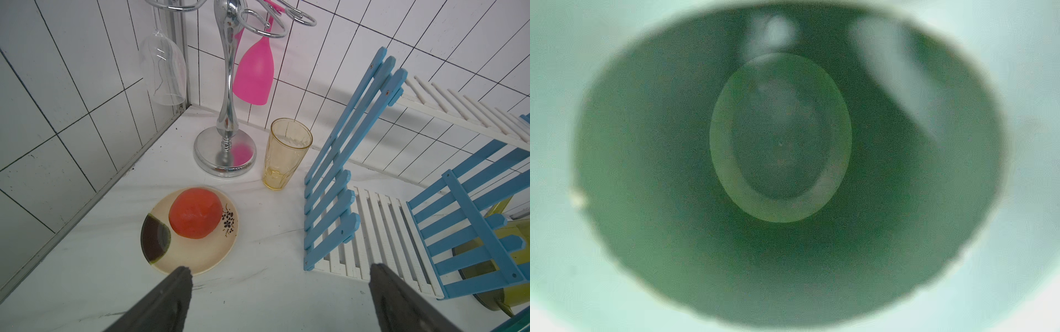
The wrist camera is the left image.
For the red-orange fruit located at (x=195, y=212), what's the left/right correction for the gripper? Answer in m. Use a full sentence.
The side-to-side move that centers the gripper on the red-orange fruit located at (x=195, y=212) is 0.116m left.
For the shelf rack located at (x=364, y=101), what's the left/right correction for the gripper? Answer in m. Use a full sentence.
The side-to-side move that centers the gripper on the shelf rack located at (x=364, y=101) is 0.137m right.
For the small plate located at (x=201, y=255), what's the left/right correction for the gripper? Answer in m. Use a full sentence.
The side-to-side move that centers the gripper on the small plate located at (x=201, y=255) is 0.116m left.
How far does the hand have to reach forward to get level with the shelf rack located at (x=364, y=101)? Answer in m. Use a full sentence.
The approach-axis offset between the TCP and the shelf rack located at (x=364, y=101) is 0.225m.
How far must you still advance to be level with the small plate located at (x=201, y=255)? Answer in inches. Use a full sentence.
The fingertips would draw level with the small plate located at (x=201, y=255) after a forward move of 5.7in.
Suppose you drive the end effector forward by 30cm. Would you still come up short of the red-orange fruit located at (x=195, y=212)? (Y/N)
N.
